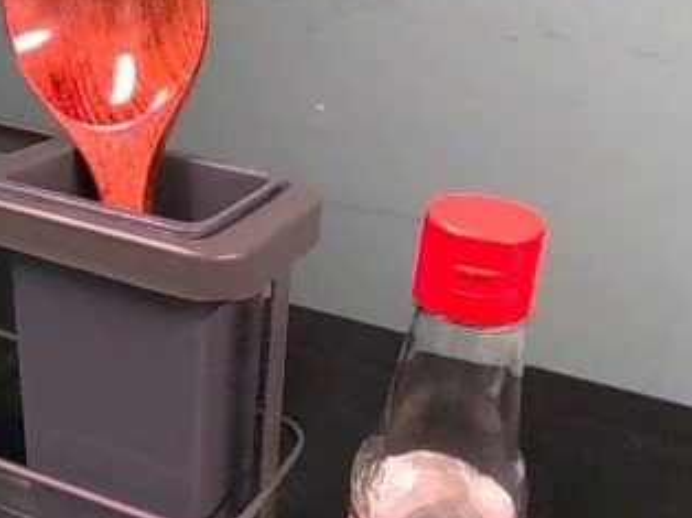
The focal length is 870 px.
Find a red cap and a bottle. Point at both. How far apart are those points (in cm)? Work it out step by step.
Red cap: pixel (479, 241), depth ≈ 19.4 cm
Bottle: pixel (441, 475), depth ≈ 22.0 cm
Difference across the image ≈ 5.9 cm
Depth difference = 22.0 − 19.4 = 2.6 cm
Distance = √(difference across the image² + depth difference²) = √(5.9² + 2.6²) = 6.4 cm
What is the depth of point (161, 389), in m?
0.226
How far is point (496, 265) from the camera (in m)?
0.196
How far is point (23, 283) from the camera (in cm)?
23.2
